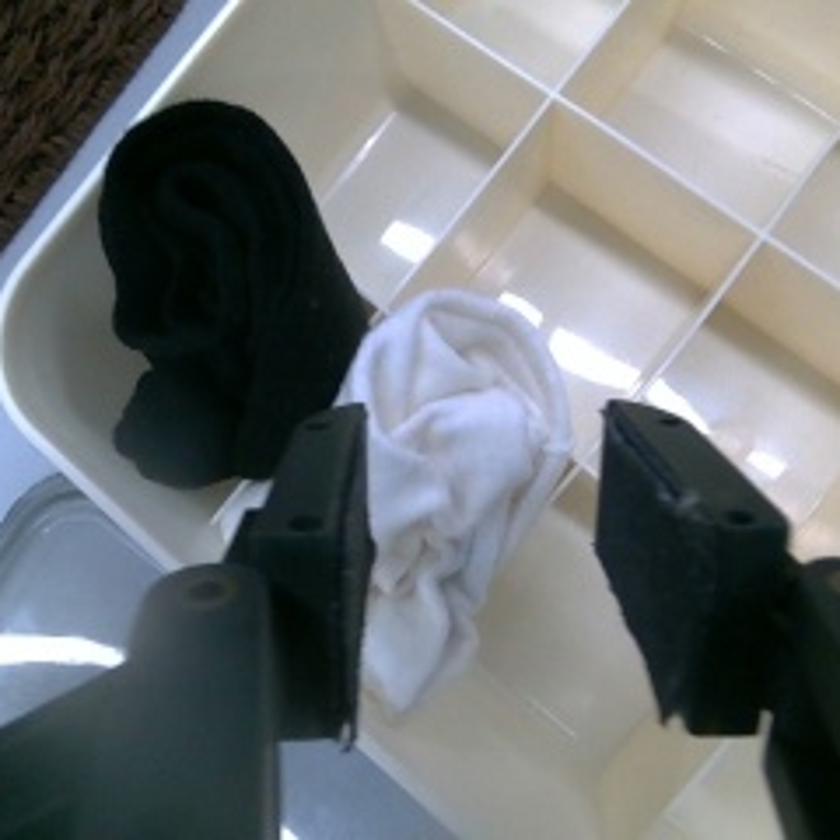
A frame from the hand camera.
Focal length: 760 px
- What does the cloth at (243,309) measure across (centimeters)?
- Around 4.7 cm across.
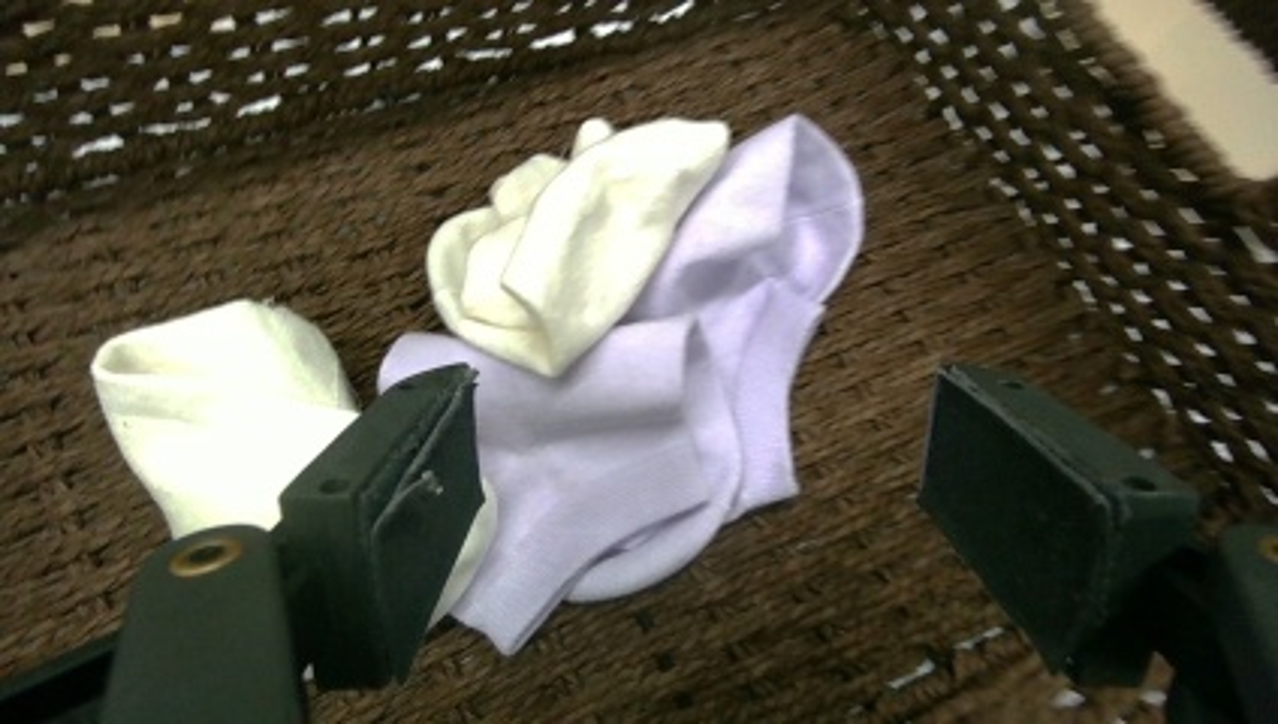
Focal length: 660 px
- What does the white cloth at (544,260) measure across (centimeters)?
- Around 8.1 cm across.
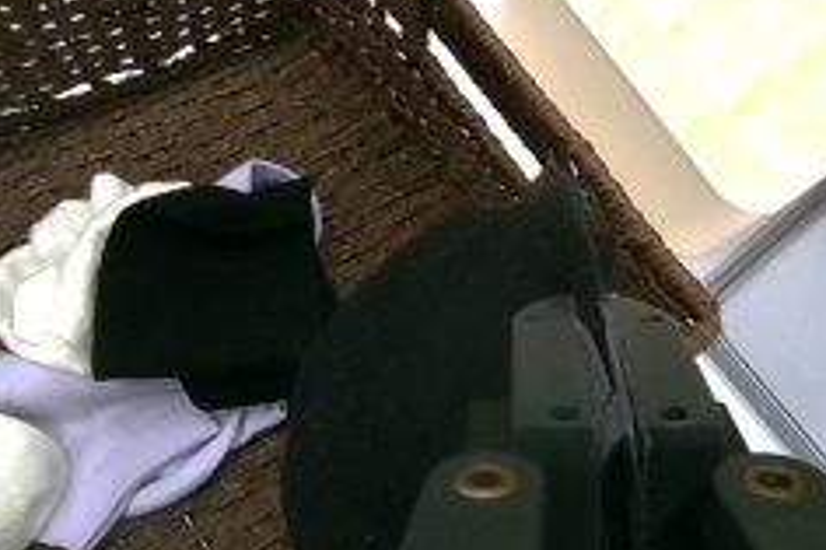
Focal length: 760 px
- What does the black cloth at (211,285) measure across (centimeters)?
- Around 8.4 cm across.
